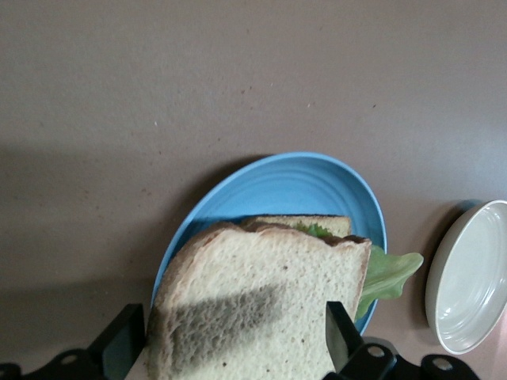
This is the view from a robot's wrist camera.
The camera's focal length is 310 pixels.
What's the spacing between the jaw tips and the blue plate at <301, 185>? 106 mm from the fingertips.
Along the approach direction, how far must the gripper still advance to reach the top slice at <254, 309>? Still 10 mm.
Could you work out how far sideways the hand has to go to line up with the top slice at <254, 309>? 10 mm to the right, approximately.
